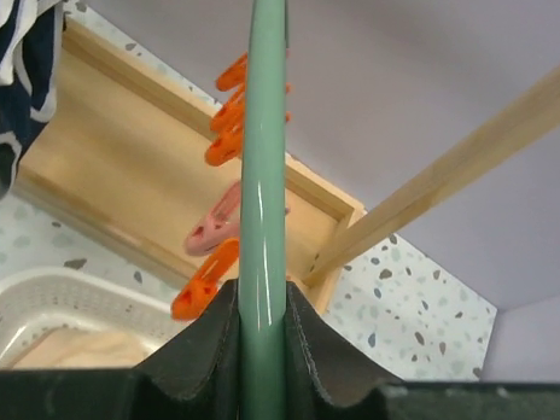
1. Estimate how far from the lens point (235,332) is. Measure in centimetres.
10.5 cm
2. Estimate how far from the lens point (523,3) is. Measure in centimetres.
47.2 cm
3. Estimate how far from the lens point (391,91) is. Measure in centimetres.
60.2 cm
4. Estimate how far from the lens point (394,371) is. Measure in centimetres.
66.9 cm
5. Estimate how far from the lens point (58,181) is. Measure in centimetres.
58.7 cm
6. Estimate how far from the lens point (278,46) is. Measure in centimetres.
15.1 cm
